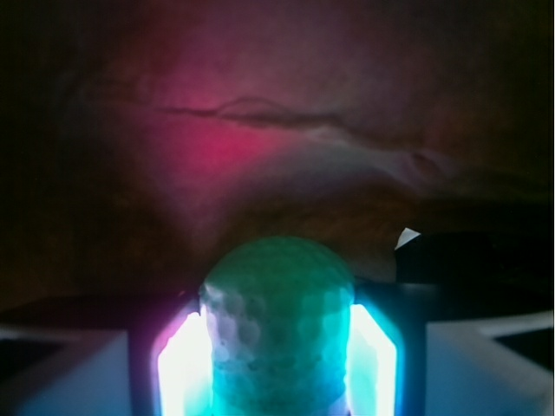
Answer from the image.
I'm checking: the spot at pixel <283, 166> further than 120 mm from the camera?
=> no
what is distance between the bag wall located at <259, 121> and the spot at pixel <399, 66>
=> They're about 43 mm apart.
From the viewpoint of this shot, is the bag wall located at <259, 121> under 30 mm away?
=> no
depth of the spot at pixel <466, 122>
=> It's 82 mm away.
I'm wondering how far the spot at pixel <499, 89> is from the spot at pixel <317, 165>.
=> It comes to 62 mm.
